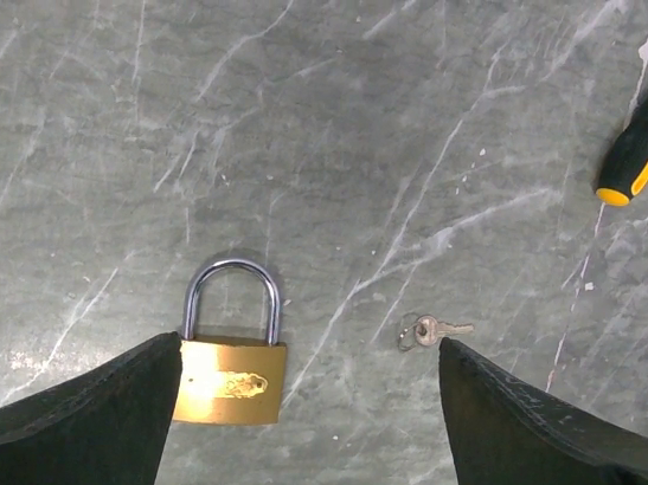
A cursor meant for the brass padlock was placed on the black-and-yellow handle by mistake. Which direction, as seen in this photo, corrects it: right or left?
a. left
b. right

a

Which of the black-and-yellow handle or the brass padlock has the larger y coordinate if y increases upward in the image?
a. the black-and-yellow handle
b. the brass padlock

a

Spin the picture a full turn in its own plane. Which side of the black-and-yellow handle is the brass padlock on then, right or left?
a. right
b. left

b

